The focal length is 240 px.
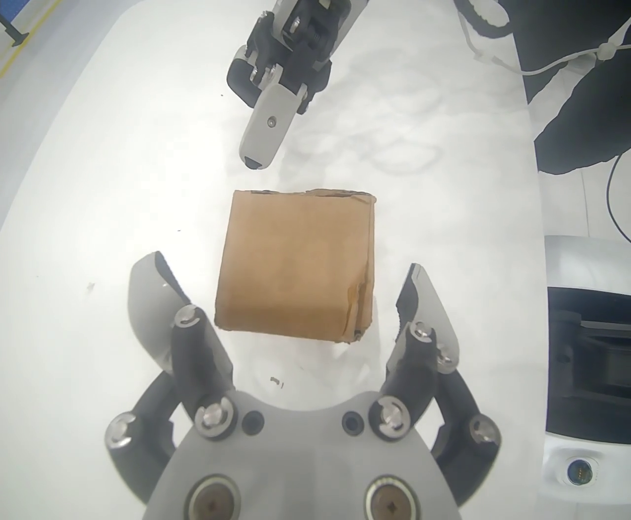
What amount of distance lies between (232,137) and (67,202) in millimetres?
212

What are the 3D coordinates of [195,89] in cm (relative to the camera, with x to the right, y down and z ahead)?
(-13.6, -21.0, 28.0)

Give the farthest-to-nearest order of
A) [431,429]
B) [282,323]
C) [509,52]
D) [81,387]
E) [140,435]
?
1. [509,52]
2. [81,387]
3. [431,429]
4. [282,323]
5. [140,435]

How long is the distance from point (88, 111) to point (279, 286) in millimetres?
392

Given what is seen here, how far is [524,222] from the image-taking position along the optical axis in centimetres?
19.8

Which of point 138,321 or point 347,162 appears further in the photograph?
point 347,162

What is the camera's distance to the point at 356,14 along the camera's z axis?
0.405 feet

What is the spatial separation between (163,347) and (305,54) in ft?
0.490

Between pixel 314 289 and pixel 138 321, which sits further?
pixel 314 289

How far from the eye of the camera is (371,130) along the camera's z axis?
236 mm

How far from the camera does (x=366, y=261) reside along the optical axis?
124mm

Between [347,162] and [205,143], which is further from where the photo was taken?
[205,143]

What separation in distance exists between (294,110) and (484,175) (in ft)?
0.624

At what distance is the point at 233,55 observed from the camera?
11.29 inches

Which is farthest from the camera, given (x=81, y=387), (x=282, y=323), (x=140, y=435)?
(x=81, y=387)

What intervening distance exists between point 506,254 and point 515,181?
0.074m

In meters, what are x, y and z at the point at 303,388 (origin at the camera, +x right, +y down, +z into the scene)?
(-0.002, 0.102, 0.185)

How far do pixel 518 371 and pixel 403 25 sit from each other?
390 millimetres

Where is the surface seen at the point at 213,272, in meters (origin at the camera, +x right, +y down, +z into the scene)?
(-0.086, 0.011, 0.219)

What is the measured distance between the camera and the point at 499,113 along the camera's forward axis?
22.7cm

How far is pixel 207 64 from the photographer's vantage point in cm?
28.9

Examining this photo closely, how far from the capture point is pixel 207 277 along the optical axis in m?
0.218

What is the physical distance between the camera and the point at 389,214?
21.3cm
